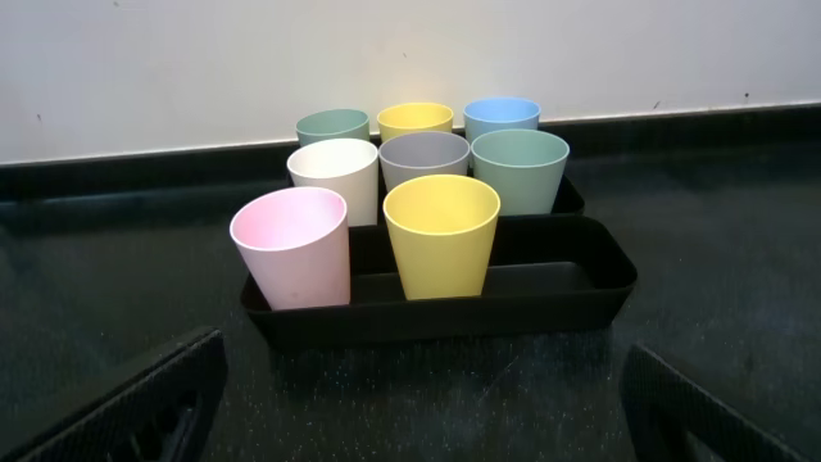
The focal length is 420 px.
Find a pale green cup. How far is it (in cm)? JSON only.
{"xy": [520, 155], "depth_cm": 40.0}
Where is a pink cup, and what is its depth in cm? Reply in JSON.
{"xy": [289, 225], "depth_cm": 32.0}
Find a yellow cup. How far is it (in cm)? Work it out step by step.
Location: (443, 207)
Opposite edges: (439, 174), (447, 297)
Size in the image = √((447 - 439)² + (297 - 174)²) = 123 px
Real size ≈ 9.1 cm
Distance = focal length · real size / size in the image = 420 · 9.1 / 123 = 31.1 cm
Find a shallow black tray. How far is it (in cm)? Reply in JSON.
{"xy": [559, 280], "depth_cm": 33.7}
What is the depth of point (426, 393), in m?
0.262
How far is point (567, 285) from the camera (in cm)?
32.7
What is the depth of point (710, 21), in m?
0.460
